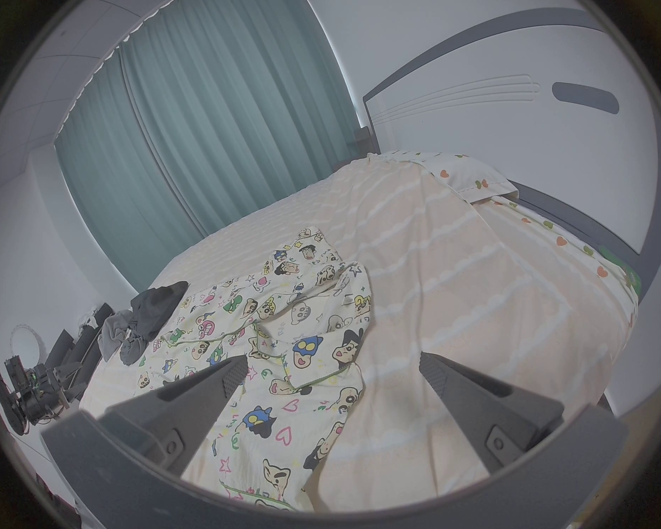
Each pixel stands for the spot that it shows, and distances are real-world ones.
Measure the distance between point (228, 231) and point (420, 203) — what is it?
116.3 centimetres

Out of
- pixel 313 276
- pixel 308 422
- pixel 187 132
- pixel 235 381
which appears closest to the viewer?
pixel 235 381

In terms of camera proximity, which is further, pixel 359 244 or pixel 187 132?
pixel 187 132

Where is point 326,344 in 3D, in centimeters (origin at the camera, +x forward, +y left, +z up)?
(22.5, 0.5, -10.3)

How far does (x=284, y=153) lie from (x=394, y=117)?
957 millimetres

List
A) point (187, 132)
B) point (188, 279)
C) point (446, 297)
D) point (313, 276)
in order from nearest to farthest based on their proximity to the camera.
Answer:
point (446, 297), point (313, 276), point (188, 279), point (187, 132)

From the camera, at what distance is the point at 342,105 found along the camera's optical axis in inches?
48.61

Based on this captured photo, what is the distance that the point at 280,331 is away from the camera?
0.300 metres

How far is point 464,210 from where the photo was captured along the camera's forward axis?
29.2 centimetres

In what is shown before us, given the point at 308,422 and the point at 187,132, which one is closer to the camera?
the point at 308,422

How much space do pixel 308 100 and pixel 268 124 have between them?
38.2 cm

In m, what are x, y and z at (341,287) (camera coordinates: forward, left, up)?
(0.302, -0.018, -0.037)

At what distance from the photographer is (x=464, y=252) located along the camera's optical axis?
0.838 feet

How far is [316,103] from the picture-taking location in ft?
3.940

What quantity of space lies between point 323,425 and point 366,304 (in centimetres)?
16.4

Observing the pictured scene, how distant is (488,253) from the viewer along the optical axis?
9.22 inches

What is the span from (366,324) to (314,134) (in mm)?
1633

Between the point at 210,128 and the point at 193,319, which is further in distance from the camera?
the point at 210,128

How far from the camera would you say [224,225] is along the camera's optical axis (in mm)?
1628

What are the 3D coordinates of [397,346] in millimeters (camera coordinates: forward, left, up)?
(208, -83, -101)

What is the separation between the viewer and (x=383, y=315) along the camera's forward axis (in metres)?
0.250

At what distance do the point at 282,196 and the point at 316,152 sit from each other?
0.492 metres

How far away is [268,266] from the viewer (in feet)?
1.509
